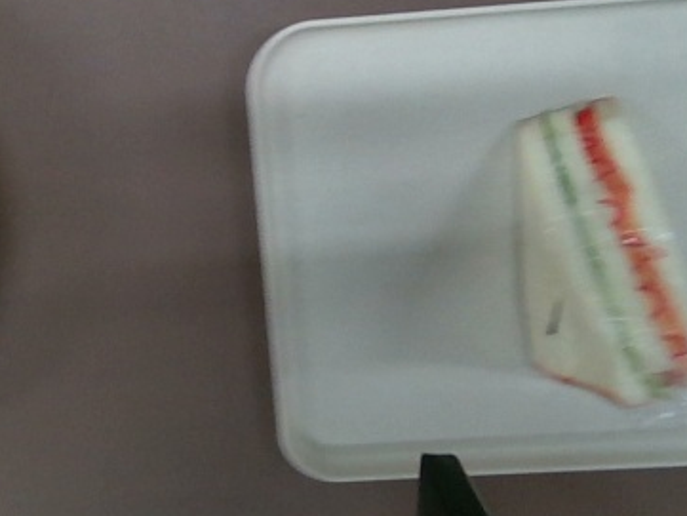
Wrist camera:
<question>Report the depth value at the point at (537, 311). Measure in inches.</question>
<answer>Maybe 16.1in.</answer>
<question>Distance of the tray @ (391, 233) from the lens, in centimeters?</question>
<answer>I'd estimate 40.2cm.</answer>
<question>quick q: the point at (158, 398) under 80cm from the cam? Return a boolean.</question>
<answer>True</answer>
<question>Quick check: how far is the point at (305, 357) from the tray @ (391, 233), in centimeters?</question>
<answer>8.8cm</answer>
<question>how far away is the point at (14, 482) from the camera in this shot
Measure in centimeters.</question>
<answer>Approximately 45.0cm.</answer>
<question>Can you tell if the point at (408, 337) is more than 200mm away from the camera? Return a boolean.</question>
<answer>True</answer>
